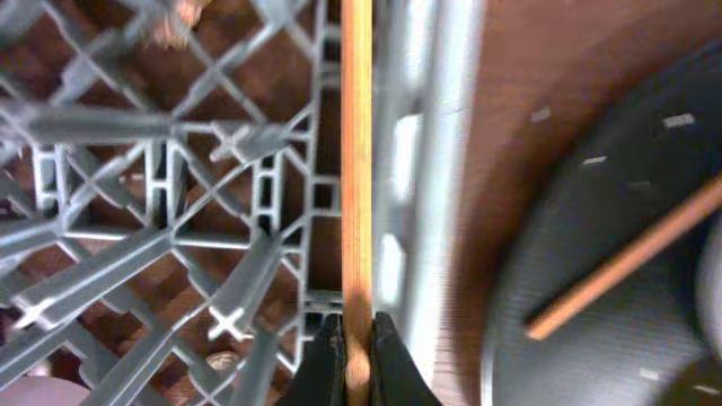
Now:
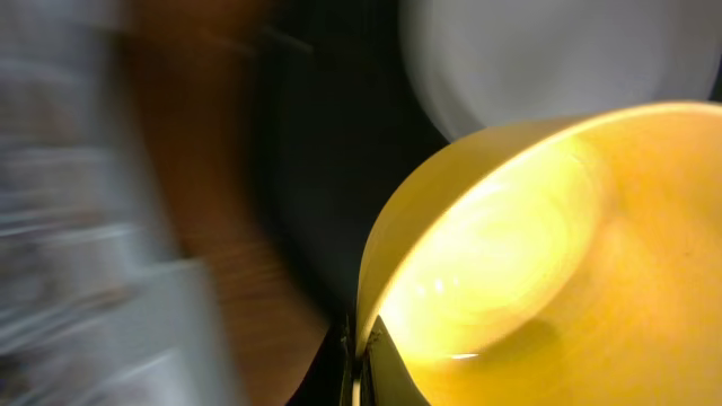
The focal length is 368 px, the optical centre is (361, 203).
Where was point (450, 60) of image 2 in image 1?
out of view
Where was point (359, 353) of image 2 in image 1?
on the gripper
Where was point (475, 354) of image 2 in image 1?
out of view
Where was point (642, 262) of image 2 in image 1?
out of view
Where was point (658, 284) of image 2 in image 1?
out of view
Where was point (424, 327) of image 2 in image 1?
out of view
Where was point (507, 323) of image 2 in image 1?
out of view
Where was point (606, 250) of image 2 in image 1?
out of view
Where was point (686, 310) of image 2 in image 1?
out of view
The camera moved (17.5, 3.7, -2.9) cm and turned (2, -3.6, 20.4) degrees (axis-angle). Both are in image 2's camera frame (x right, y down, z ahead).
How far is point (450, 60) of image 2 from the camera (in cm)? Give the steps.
In image 1: out of view, so can't triangulate
Estimated depth ≈ 22.2 cm
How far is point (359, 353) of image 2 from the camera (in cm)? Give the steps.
In image 1: it moves with the camera, so can't triangulate
Estimated depth ≈ 7.5 cm
